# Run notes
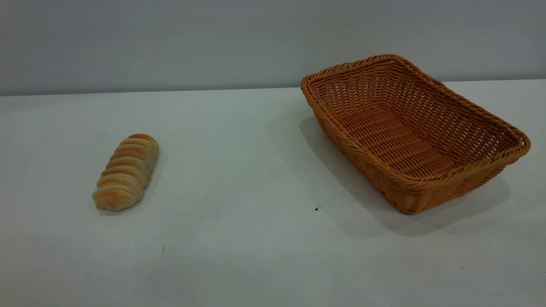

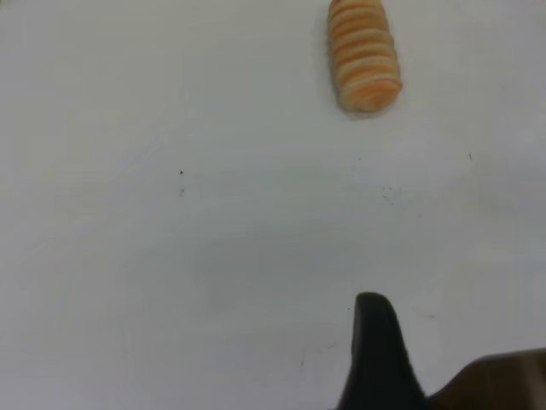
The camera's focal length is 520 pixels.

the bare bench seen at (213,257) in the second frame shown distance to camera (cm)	45.7
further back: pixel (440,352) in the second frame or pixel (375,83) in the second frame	pixel (375,83) in the second frame
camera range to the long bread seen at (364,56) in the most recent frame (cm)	50.6
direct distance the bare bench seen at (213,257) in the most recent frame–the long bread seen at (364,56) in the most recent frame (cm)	24.1
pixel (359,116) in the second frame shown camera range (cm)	52.0
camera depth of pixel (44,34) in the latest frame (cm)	58.6
